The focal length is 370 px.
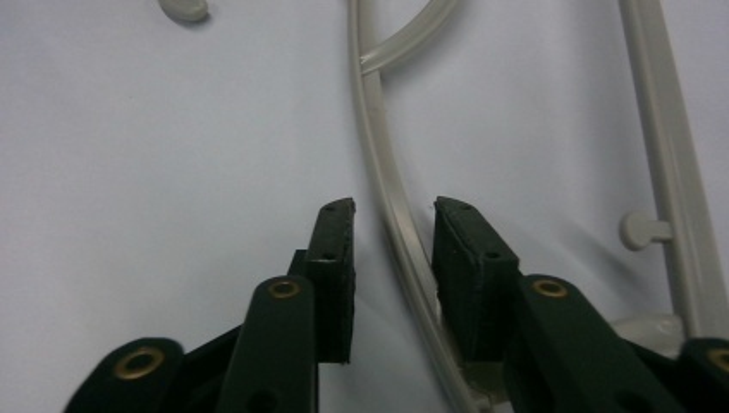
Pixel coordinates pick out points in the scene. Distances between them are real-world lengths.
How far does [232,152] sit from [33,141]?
75mm

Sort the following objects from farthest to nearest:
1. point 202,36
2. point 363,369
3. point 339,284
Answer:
point 202,36, point 363,369, point 339,284

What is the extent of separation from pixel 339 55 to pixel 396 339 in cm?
10.1

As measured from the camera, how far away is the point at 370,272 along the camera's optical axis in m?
0.11

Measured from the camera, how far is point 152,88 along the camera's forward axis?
0.14m

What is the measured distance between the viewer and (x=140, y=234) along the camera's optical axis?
0.12 meters

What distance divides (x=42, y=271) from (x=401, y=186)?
0.11 meters

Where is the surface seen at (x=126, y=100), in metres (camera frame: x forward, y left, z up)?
(0.138, 0.088, 0.040)

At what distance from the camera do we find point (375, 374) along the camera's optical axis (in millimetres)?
98

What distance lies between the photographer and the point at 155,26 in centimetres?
15.2

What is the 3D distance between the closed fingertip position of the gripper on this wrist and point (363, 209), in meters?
0.01

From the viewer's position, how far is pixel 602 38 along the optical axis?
134 mm

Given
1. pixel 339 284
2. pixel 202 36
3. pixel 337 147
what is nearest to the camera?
pixel 339 284

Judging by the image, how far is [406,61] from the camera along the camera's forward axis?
135mm

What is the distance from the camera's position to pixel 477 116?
0.410 ft

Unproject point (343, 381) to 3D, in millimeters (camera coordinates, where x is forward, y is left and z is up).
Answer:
(97, 5, -45)

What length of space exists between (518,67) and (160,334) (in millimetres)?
144

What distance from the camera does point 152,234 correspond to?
117 mm

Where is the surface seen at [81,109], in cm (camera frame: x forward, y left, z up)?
(13.8, 10.5, 3.7)

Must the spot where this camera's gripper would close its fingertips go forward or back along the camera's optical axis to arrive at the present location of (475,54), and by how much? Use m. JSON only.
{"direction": "forward", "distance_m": 0.023}

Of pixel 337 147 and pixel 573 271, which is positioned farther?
pixel 337 147

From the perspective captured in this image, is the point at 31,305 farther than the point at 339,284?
Yes

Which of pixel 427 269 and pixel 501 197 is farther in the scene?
pixel 501 197

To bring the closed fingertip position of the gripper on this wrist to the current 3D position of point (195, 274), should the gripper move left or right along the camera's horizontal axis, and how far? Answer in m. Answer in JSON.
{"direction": "left", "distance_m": 0.059}

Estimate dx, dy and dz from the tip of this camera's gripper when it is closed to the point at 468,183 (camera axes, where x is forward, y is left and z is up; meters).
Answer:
(0.004, -0.024, 0.016)

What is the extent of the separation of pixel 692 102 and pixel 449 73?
7.9cm
